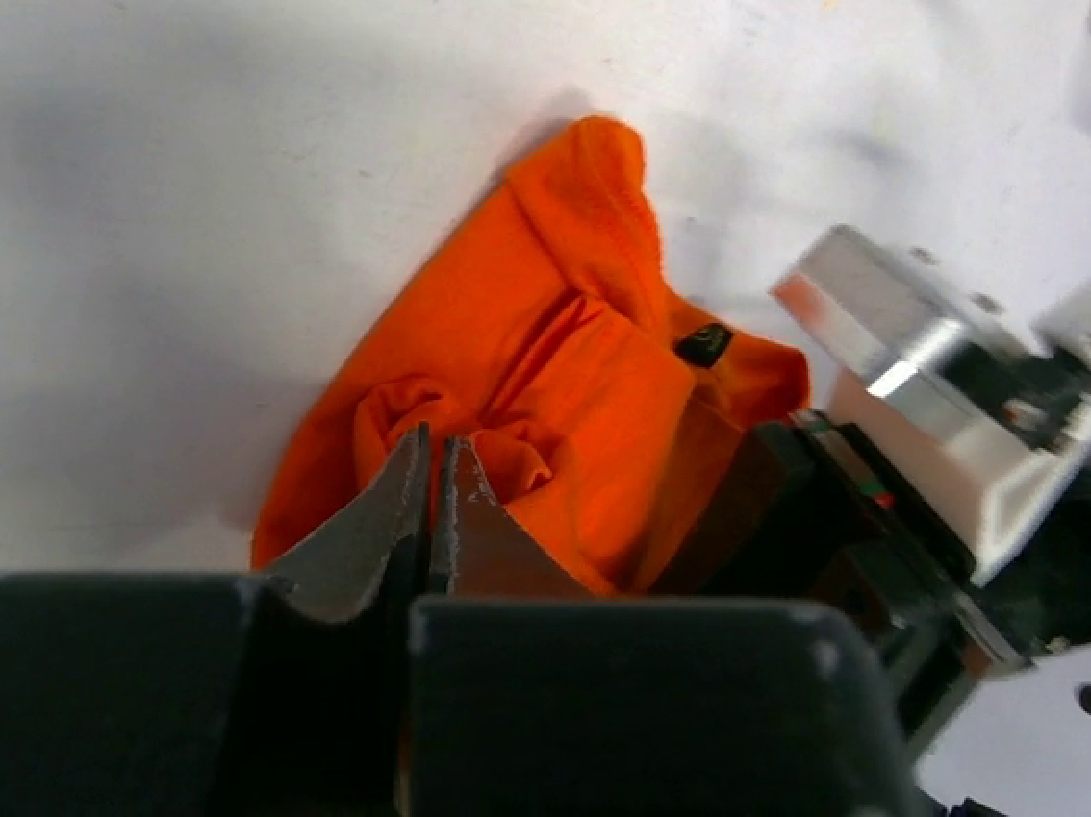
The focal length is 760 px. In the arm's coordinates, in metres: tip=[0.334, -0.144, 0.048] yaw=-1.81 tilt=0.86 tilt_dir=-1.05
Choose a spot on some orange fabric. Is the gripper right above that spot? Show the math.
Orange fabric: at (528, 341)
Where the gripper would land: (350, 397)
Offset right in the picture ≈ 0.050 m
Offset up in the picture ≈ 0.005 m
Picture right, in the arm's axes = (cos(yaw), sin(yaw)) = (cos(-1.81), sin(-1.81)) = (-0.237, -0.972)
Picture up, in the arm's axes = (-sin(yaw), cos(yaw)) = (0.972, -0.237)
Move = offset right · picture right + offset up · picture up = 0.050 · (-0.237, -0.972) + 0.005 · (0.972, -0.237) = (-0.007, -0.050) m
Goal = tip + move = (0.334, -0.144) + (-0.007, -0.050) = (0.327, -0.194) m
Length of the move = √((-0.007)² + (-0.050)²) = 0.050 m
Lined up (within 0.02 m)? 0.050 ≥ 0.02, so no
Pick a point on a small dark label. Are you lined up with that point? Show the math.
Small dark label: at (703, 345)
Where the gripper would land: (350, 397)
Offset right in the picture ≈ 0.111 m
Offset up in the picture ≈ -0.004 m
Picture right, in the arm's axes = (cos(yaw), sin(yaw)) = (cos(-1.81), sin(-1.81)) = (-0.237, -0.972)
Picture up, in the arm's axes = (-sin(yaw), cos(yaw)) = (0.972, -0.237)
Move = offset right · picture right + offset up · picture up = 0.111 · (-0.237, -0.972) + (-0.004) · (0.972, -0.237) = (-0.030, -0.107) m
Goal = tip + move = (0.334, -0.144) + (-0.030, -0.107) = (0.304, -0.251) m
Length of the move = √((-0.030)² + (-0.107)²) = 0.111 m
Lined up (within 0.02 m)? 0.111 ≥ 0.02, so no
